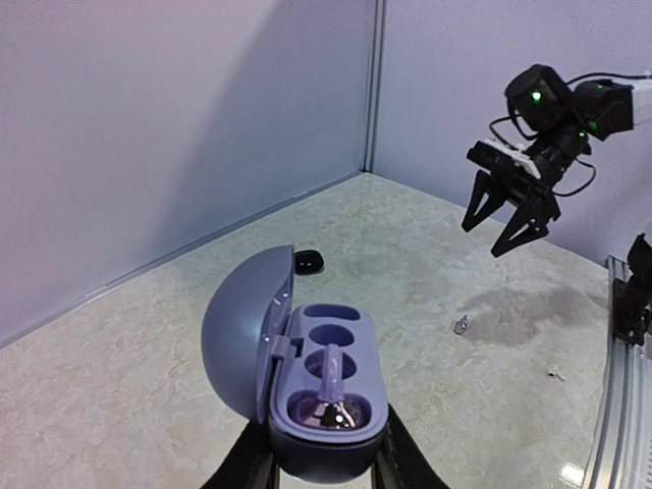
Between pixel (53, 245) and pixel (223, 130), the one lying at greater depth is pixel (223, 130).
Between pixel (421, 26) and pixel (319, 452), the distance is 37.3 in.
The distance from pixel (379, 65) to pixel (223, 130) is 20.2 in.
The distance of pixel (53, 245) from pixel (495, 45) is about 38.4 in.
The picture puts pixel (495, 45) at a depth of 25.8 in.
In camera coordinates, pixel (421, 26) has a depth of 29.8 in.
